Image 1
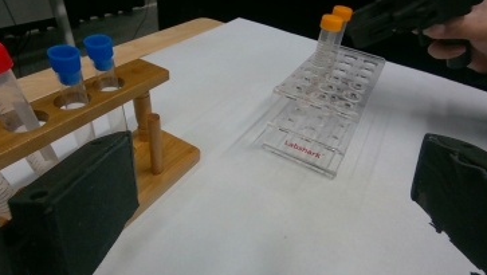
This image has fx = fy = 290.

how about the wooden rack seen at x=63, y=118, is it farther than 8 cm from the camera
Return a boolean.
True
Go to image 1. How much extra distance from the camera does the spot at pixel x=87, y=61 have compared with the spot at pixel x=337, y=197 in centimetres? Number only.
19.6
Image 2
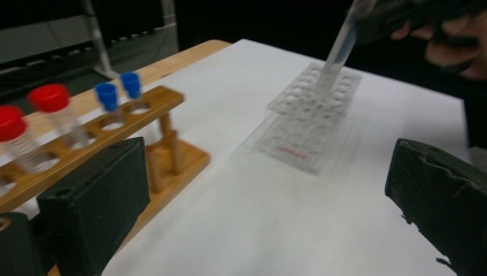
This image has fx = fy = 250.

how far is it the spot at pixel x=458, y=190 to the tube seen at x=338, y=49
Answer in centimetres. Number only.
19.3
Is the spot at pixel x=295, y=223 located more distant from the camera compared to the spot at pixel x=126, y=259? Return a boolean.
True
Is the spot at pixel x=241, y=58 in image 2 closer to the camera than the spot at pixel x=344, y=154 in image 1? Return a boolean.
False
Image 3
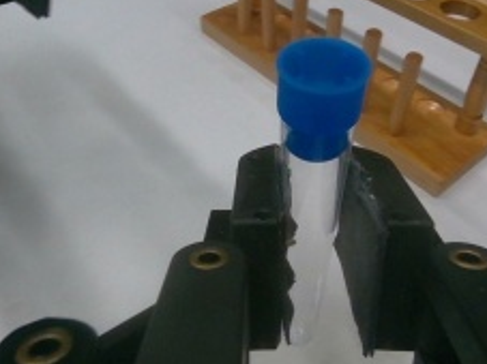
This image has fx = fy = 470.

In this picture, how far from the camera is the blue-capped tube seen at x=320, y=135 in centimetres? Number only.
6.7
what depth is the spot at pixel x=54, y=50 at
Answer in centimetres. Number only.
38.0
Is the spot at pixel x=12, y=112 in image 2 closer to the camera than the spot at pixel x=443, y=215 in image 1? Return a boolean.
False
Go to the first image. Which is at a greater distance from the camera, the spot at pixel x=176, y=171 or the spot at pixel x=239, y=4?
spot at pixel x=239, y=4
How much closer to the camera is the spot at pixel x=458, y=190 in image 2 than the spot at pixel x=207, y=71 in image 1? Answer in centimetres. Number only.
36.9
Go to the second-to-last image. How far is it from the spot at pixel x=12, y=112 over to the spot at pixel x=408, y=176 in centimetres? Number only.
20.3
